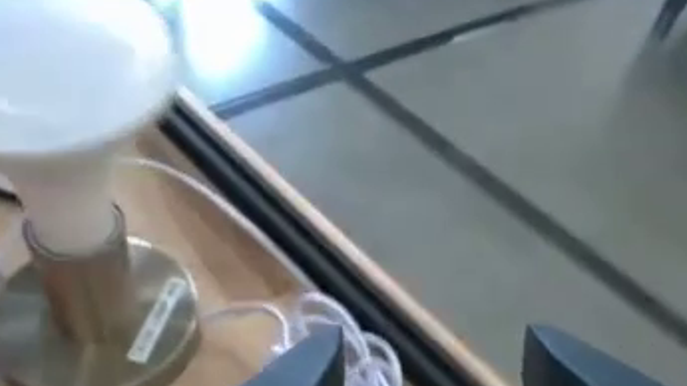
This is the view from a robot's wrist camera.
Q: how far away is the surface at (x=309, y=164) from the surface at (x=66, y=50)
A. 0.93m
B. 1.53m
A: B
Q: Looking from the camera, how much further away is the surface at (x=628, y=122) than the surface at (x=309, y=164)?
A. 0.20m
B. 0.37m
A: B
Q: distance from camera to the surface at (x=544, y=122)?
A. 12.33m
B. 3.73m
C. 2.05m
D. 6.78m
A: C
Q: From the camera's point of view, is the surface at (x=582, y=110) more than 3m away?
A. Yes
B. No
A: B
